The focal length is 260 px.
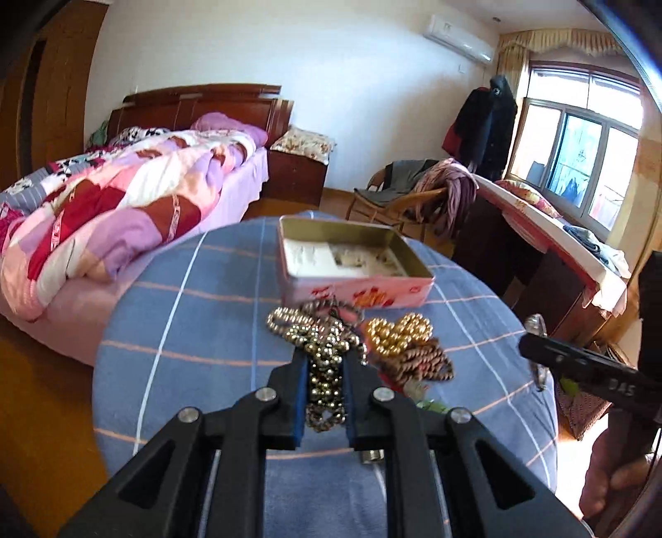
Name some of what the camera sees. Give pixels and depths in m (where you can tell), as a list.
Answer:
- silver bead bracelet [324, 373]
- open pink tin box [355, 286]: 0.284 m
- pink quilt [102, 214]

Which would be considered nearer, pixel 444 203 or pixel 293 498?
pixel 293 498

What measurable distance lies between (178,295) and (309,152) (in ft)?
6.516

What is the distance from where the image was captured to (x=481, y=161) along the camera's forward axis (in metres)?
1.705

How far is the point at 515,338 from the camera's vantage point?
0.978ft

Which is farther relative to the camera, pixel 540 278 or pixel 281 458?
pixel 540 278

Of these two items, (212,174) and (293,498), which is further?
(212,174)

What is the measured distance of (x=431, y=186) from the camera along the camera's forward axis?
111.9cm

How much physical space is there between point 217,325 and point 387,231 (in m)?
0.312

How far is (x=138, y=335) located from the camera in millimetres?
195

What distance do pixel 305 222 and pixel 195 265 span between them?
17.5 centimetres

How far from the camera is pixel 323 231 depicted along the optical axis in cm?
40.0

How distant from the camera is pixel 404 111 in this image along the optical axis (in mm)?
2010

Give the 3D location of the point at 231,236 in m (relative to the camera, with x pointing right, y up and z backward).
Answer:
(-0.140, 0.069, -0.363)

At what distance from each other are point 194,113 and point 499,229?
2.619 m

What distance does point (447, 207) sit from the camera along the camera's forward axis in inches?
42.64

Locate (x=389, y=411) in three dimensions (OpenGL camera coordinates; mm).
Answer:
(19, -38, -66)

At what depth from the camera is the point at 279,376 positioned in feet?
0.284
